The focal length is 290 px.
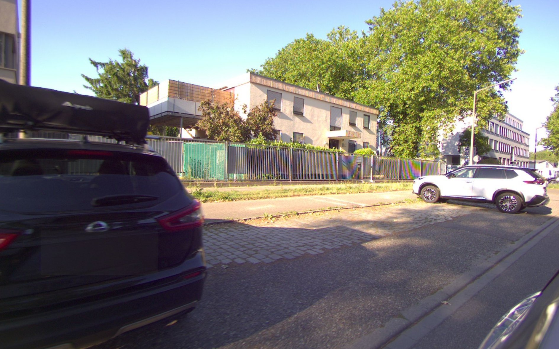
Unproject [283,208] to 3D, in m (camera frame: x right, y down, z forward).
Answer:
(0.12, 0.94, 8.56)

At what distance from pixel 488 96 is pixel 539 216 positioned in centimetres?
2064

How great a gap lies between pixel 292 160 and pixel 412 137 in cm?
2206

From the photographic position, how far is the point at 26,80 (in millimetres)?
6308

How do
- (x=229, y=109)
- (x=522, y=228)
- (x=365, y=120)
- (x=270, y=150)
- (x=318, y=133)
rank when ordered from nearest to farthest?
1. (x=522, y=228)
2. (x=270, y=150)
3. (x=229, y=109)
4. (x=318, y=133)
5. (x=365, y=120)

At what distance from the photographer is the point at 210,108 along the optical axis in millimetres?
16913

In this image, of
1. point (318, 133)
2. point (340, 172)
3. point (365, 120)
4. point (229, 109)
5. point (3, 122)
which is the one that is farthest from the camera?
point (365, 120)

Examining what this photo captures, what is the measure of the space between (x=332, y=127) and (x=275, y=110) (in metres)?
10.0

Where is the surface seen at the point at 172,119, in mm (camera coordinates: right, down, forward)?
(-8019, -3958, 21986)

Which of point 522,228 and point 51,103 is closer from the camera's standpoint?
point 51,103

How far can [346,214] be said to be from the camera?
862cm

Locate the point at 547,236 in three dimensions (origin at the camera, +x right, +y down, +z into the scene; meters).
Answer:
(6.25, 1.40, 6.95)

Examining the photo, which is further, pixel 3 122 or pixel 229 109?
pixel 229 109

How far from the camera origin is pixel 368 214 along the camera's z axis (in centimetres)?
873

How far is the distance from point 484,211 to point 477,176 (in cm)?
194

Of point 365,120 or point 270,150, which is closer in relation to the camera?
point 270,150

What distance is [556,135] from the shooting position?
4101cm

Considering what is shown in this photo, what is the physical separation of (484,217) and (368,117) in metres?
22.8

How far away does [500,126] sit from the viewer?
6215 centimetres

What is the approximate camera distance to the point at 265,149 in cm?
1551

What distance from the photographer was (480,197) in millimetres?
11379

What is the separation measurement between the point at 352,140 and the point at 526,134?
250 ft

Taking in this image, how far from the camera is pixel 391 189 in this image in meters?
16.2
